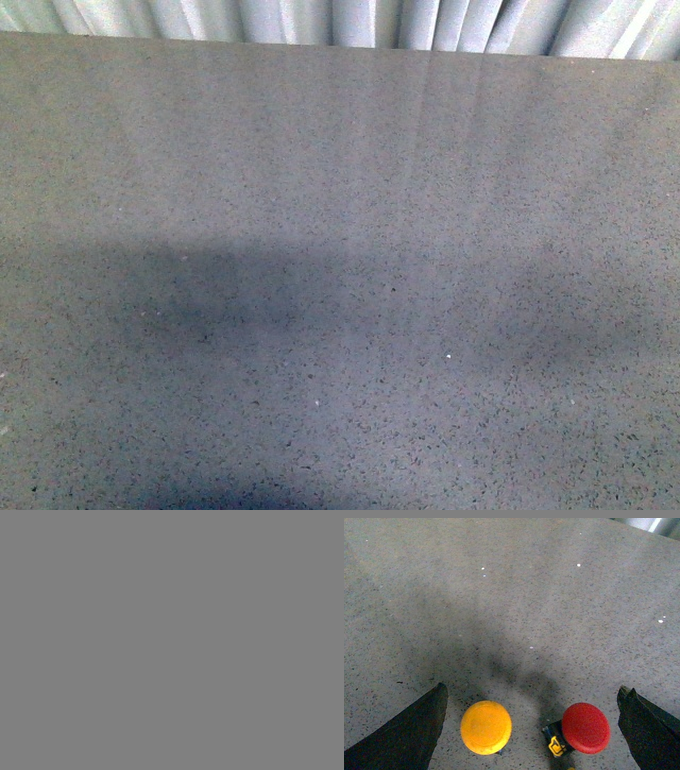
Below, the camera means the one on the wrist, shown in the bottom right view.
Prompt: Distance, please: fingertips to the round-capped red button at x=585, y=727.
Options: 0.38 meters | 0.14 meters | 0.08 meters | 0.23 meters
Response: 0.08 meters

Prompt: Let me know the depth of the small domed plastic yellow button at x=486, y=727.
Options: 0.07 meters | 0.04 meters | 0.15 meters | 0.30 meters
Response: 0.15 meters

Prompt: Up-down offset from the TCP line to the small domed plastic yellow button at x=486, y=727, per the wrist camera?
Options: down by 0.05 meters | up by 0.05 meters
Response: down by 0.05 meters

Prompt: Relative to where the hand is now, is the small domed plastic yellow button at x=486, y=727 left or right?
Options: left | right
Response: left

